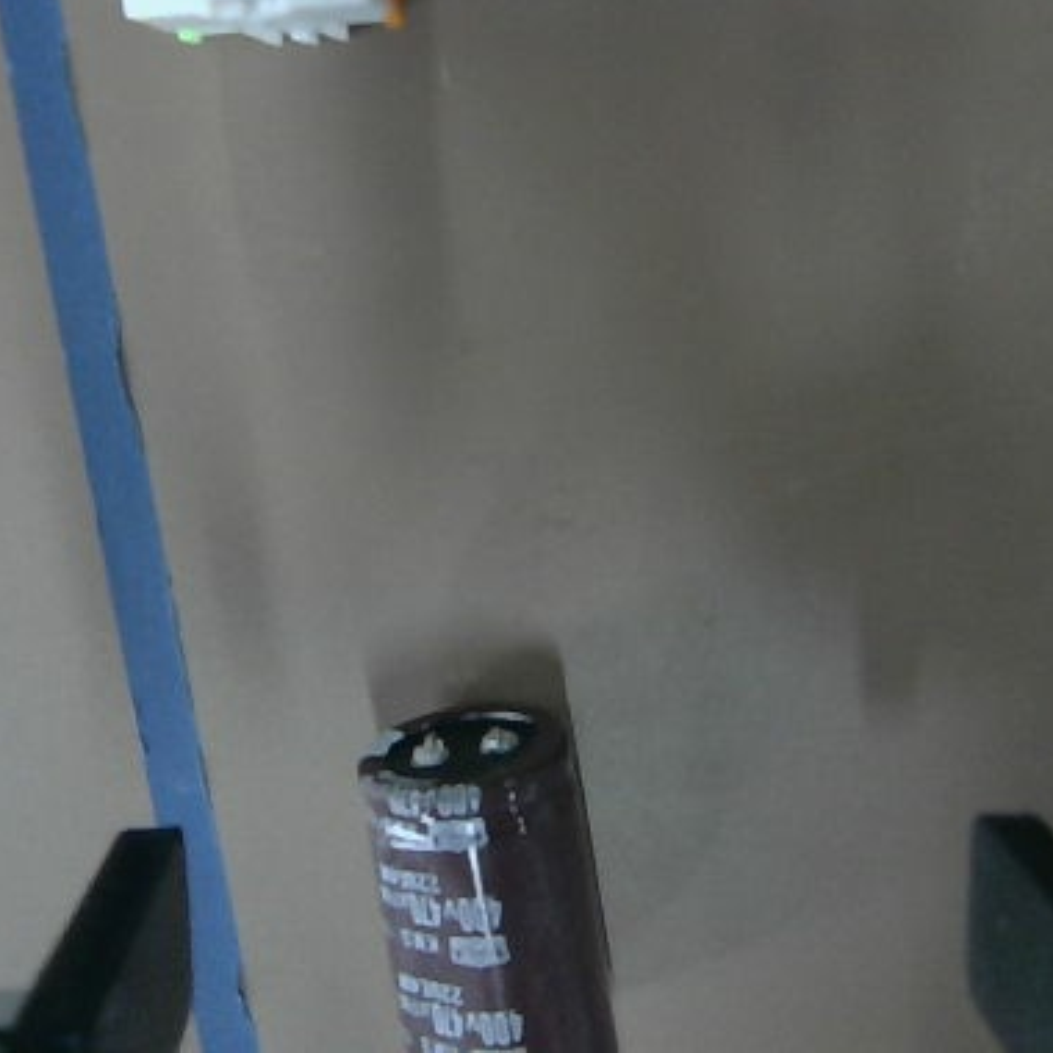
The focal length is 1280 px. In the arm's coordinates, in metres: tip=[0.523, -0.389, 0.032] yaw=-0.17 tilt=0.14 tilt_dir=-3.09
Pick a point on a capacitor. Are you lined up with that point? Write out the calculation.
Capacitor: pixel (469, 788)
Going straight down, the gripper lands at: (573, 800)
Gap right in the picture ≈ -0.013 m
Gap up in the picture ≈ 0.005 m
Picture right, in the arm's axes = (cos(yaw), sin(yaw)) = (cos(-0.17), sin(-0.17)) = (0.986, -0.169)
Picture up, in the arm's axes = (-sin(yaw), cos(yaw)) = (0.169, 0.986)
Move = gap right × picture right + gap up × picture up = -0.013 × (0.986, -0.169) + 0.005 × (0.169, 0.986) = (-0.012, 0.007) m
Target = tip + move = (0.523, -0.389) + (-0.012, 0.007) = (0.511, -0.382) m
Distance to move = √((-0.012)² + 0.007²) = 0.014 m
Lined up (within 0.02 m)? 0.014 < 0.02, so yes
